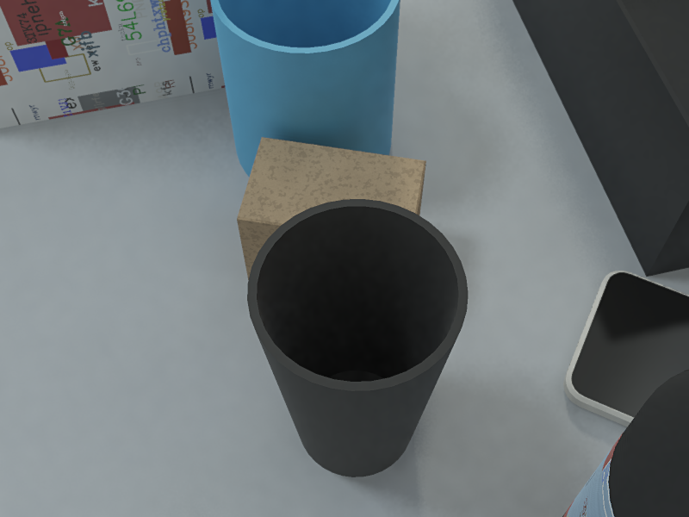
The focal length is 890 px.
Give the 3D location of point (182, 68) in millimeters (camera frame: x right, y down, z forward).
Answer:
(-84, -98, 458)

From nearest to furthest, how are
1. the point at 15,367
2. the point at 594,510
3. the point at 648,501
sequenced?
the point at 648,501
the point at 594,510
the point at 15,367

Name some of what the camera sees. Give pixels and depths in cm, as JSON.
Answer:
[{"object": "cup", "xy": [356, 326], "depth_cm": 35.8}]

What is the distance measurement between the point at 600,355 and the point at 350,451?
0.412 ft

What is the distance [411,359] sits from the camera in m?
0.353

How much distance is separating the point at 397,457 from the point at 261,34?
0.699 ft

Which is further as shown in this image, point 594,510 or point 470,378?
point 470,378

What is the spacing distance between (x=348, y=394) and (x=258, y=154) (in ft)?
0.498

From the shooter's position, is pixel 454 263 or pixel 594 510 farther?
pixel 454 263

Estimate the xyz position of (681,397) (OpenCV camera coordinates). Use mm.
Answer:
(82, 34, 217)

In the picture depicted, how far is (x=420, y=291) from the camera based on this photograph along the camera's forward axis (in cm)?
31.9

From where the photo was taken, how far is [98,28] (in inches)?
16.67

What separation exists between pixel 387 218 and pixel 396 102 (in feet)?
0.604

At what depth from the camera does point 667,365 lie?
0.382 meters

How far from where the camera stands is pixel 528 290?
41.1cm

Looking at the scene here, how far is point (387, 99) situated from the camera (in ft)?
1.337

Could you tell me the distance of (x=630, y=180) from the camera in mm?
410

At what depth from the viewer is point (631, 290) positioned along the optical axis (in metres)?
0.401
